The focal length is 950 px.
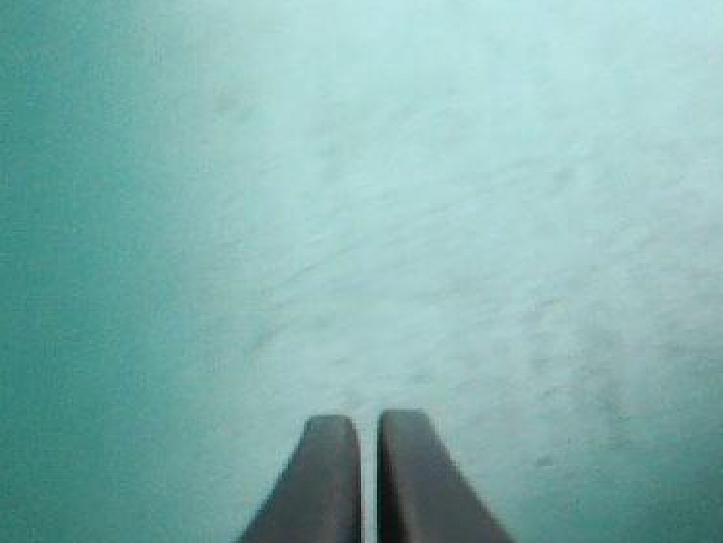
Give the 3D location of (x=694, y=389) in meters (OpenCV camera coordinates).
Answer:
(0.100, 0.035, 0.291)

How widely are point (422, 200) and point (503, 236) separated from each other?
0.028 metres

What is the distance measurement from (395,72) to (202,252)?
0.300 feet

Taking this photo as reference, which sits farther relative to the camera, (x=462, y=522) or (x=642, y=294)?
(x=642, y=294)

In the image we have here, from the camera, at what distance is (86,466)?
27.2 centimetres

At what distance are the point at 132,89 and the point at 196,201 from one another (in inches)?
1.85

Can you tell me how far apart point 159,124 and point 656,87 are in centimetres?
16.9

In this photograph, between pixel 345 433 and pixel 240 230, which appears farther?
pixel 240 230

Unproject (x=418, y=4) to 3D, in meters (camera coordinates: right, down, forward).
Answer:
(0.020, -0.095, 0.335)

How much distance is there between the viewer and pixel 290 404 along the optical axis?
28.1cm

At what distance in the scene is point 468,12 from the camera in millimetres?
335

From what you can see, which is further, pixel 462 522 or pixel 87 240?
pixel 87 240

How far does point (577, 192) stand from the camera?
1.024ft

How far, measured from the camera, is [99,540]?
0.870ft

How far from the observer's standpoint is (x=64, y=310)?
0.288 meters

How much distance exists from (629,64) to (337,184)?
113 millimetres

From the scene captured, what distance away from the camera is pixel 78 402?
0.279 m

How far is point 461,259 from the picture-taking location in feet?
0.987

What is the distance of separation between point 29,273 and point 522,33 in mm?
183

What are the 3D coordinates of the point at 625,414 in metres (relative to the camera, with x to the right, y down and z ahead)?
(0.078, 0.042, 0.287)

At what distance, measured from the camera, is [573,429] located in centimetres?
28.4
